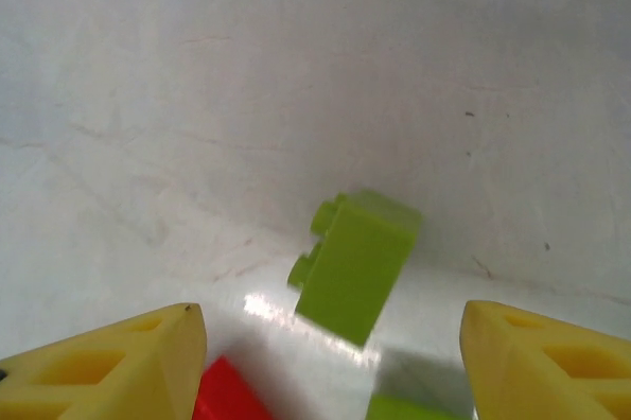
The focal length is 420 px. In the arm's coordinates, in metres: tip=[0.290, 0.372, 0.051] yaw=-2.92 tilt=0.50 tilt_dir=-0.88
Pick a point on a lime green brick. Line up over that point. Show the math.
Lime green brick: pixel (353, 264)
Where the gripper would land: (338, 312)
Offset right in the image ~ 0.004 m
Offset up in the image ~ 0.011 m
Image right, in the arm's axes = (cos(yaw), sin(yaw)) = (cos(-2.92), sin(-2.92)) = (-0.976, -0.220)
Image up, in the arm's axes = (-sin(yaw), cos(yaw)) = (0.220, -0.976)
Move = offset right * image right + offset up * image up = 0.004 * (-0.976, -0.220) + 0.011 * (0.220, -0.976) = (-0.001, -0.012) m
Goal = tip + move = (0.290, 0.372) + (-0.001, -0.012) = (0.289, 0.360) m
Distance to move = sqrt((-0.001)**2 + (-0.012)**2) = 0.012 m
Lined up before moving (within 0.02 m)? 0.012 < 0.02, so yes
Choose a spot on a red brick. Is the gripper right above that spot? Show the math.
Red brick: pixel (229, 394)
Where the gripper would land: (338, 312)
Offset right in the image ~ -0.041 m
Offset up in the image ~ -0.038 m
Image right, in the arm's axes = (cos(yaw), sin(yaw)) = (cos(-2.92), sin(-2.92)) = (-0.976, -0.220)
Image up, in the arm's axes = (-sin(yaw), cos(yaw)) = (0.220, -0.976)
Move = offset right * image right + offset up * image up = -0.041 * (-0.976, -0.220) + (-0.038) * (0.220, -0.976) = (0.032, 0.046) m
Goal = tip + move = (0.290, 0.372) + (0.032, 0.046) = (0.322, 0.418) m
Distance to move = sqrt(0.032**2 + 0.046**2) = 0.056 m
Lined up (within 0.02 m)? 0.056 >= 0.02, so no
